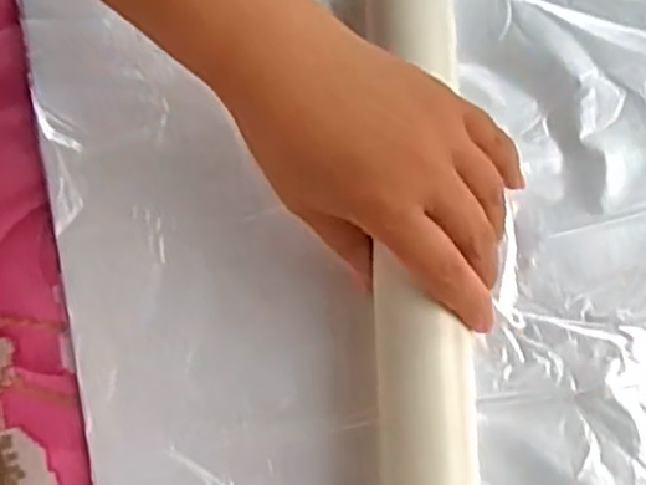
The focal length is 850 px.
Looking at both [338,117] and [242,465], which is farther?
[242,465]

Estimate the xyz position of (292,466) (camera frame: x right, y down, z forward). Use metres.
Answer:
(-0.012, 0.093, 0.357)

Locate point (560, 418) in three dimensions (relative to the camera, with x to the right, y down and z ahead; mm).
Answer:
(100, 74, 352)

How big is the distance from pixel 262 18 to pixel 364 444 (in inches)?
6.91

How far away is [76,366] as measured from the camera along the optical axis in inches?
14.77

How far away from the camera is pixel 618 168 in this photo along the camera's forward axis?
0.376m

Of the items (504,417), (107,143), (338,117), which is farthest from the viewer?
(107,143)

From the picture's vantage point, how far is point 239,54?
0.303 metres

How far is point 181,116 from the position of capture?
1.283 ft

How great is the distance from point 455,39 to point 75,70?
0.178m

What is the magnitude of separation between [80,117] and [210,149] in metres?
0.065

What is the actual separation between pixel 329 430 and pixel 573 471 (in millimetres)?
102

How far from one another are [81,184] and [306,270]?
10.8 centimetres

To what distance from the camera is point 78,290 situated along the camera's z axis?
38.0 cm

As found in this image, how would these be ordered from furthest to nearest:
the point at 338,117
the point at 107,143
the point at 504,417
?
1. the point at 107,143
2. the point at 504,417
3. the point at 338,117

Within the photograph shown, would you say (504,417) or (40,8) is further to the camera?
(40,8)

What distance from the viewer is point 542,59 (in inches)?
15.22

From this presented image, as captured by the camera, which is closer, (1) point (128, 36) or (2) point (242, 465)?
(2) point (242, 465)

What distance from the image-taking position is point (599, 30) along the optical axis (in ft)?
1.277

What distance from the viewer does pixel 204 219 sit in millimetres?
382

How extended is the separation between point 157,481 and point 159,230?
10.7 cm

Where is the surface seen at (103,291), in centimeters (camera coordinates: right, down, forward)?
(-9.5, 2.1, 38.0)

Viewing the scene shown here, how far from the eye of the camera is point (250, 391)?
0.366 metres
